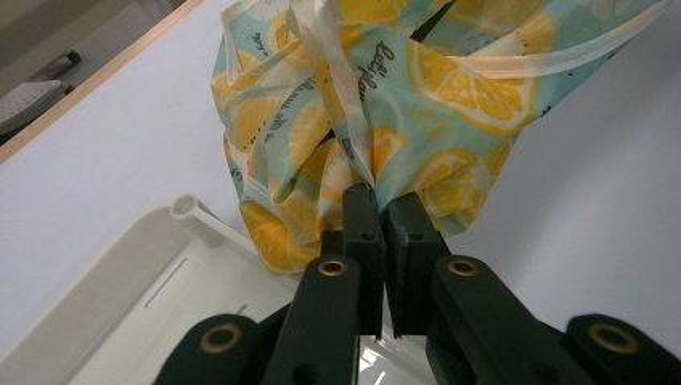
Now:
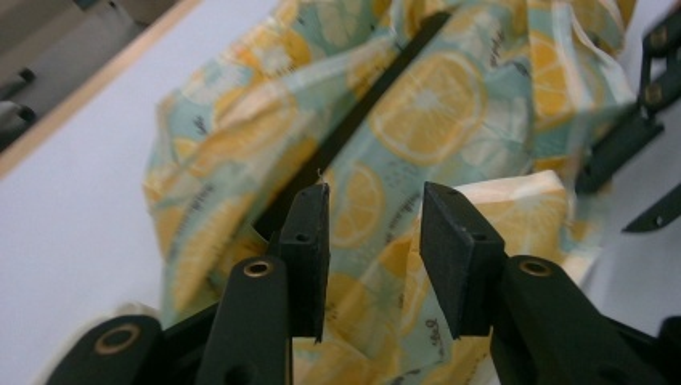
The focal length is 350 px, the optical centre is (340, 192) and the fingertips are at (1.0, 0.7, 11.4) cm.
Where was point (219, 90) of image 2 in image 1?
[277, 7]
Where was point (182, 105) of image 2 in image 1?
[242, 17]
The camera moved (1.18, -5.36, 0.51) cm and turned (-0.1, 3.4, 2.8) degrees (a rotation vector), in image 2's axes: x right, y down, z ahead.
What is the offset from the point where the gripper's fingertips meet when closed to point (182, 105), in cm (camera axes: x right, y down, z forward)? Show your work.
Match in image 1: (242, 17)
Lens distortion: small
Corrected for the turn = (242, 17) rotated by (0.1, -3.4, -2.8) degrees = (210, 18)
Shift in y = 18 - 105 = -87 px
Pixels from centre = 18 - 192 = -174 px
Depth = (focal length × move down - pixels from centre × move ahead) / shift = (350 × (-5.36) - (-174) × 0.51) / (-87) = (-1876 - (-88.74)) / (-87) = -1787.26 / (-87) = 20.5 cm
Right of the camera = (x - centre x) × depth / focal length = (182 - 340) × 20.5 / 350 = -9.3 cm
Down from the camera = (y - centre y) × depth / focal length = (105 - 192) × 20.5 / 350 = -5.1 cm
Offset = (right, down, depth) - fingertips = (-9.3, -5.1, 20.5) - (1.0, 0.7, 11.4) = (-10.3, -5.8, 9.1) cm
Between the fingers? no
